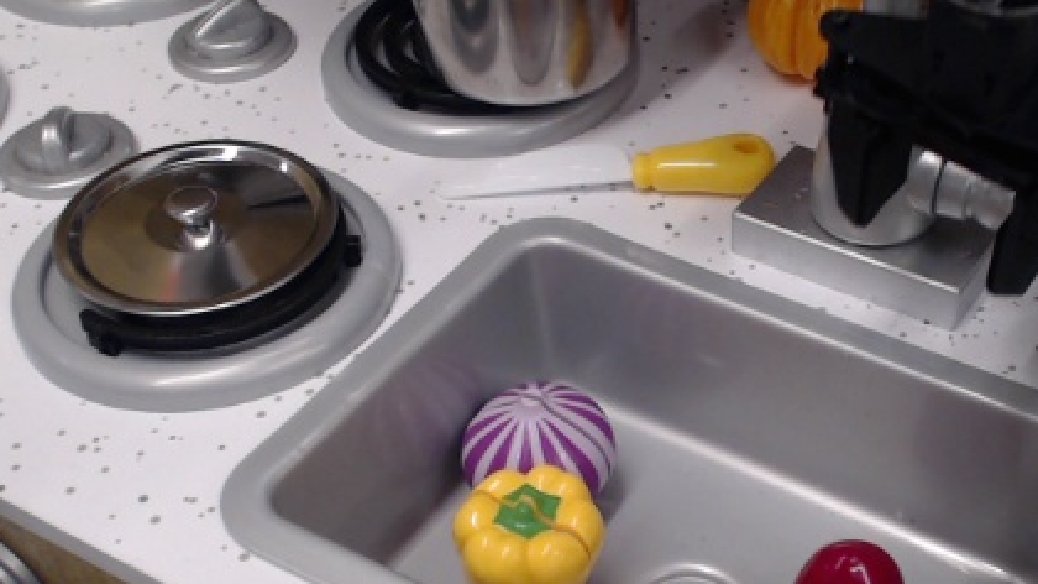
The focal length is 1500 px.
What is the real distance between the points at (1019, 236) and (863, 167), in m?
0.054
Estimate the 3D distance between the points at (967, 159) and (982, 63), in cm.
4.6
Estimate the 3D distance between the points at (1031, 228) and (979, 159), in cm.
2.6
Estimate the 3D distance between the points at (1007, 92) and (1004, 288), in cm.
7.6
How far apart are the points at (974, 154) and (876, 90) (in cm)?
3.5
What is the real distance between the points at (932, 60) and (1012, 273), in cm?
7.6
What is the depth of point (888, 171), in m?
0.481
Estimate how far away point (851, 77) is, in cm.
44.7
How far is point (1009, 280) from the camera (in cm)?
46.0
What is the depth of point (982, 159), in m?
0.440
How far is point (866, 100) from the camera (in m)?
0.446
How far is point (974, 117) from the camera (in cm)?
41.9
